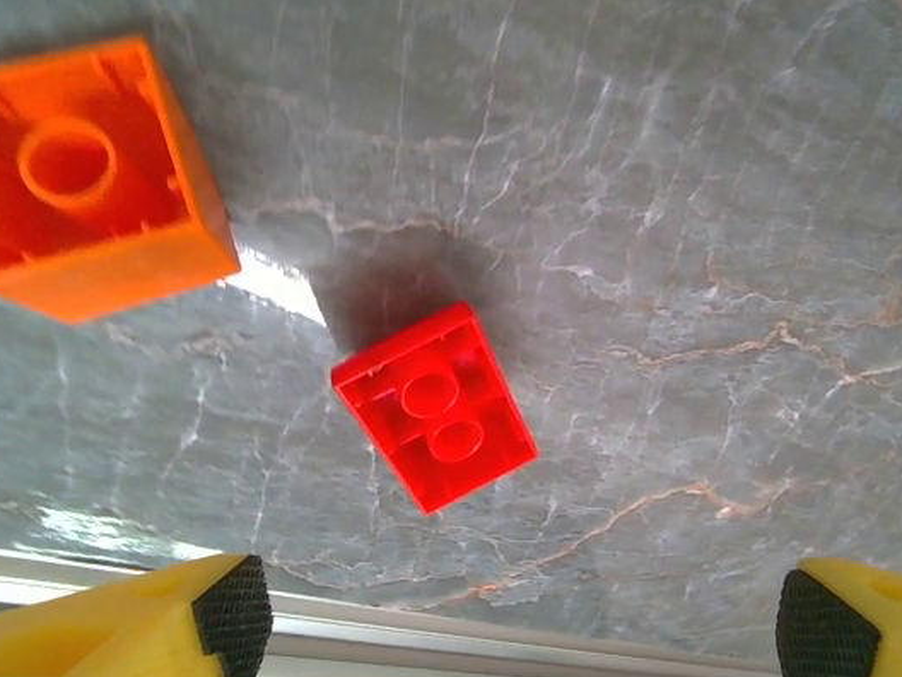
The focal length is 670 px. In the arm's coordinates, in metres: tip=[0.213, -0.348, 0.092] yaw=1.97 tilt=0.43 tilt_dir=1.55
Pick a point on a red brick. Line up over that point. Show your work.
Red brick: at (433, 409)
Spot straight below the gripper: (410, 353)
Gap right in the picture ≈ 0.004 m
Gap up in the picture ≈ -0.015 m
Picture right, in the arm's axes = (cos(yaw), sin(yaw)) = (cos(1.97), sin(1.97)) = (-0.389, 0.921)
Picture up, in the arm's axes = (-sin(yaw), cos(yaw)) = (-0.921, -0.389)
Move = gap right * picture right + gap up * picture up = 0.004 * (-0.389, 0.921) + (-0.015) * (-0.921, -0.389) = (0.012, 0.010) m
New position = tip + move = (0.213, -0.348) + (0.012, 0.010) = (0.225, -0.338) m
Length of the move = sqrt(0.012^2 + 0.010^2) = 0.016 m
Lined up already (within 0.02 m)? 0.016 < 0.02, so yes
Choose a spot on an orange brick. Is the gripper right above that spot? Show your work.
Orange brick: at (87, 176)
Spot straight below the gripper: (410, 353)
Gap right in the picture ≈ -0.045 m
Gap up in the picture ≈ 0.045 m
Picture right, in the arm's axes = (cos(yaw), sin(yaw)) = (cos(1.97), sin(1.97)) = (-0.389, 0.921)
Picture up, in the arm's axes = (-sin(yaw), cos(yaw)) = (-0.921, -0.389)
Move = gap right * picture right + gap up * picture up = -0.045 * (-0.389, 0.921) + 0.045 * (-0.921, -0.389) = (-0.024, -0.059) m
New position = tip + move = (0.213, -0.348) + (-0.024, -0.059) = (0.189, -0.407) m
Length of the move = sqrt((-0.024)^2 + (-0.059)^2) = 0.064 m
Lined up (within 0.02 m)? 0.064 >= 0.02, so no
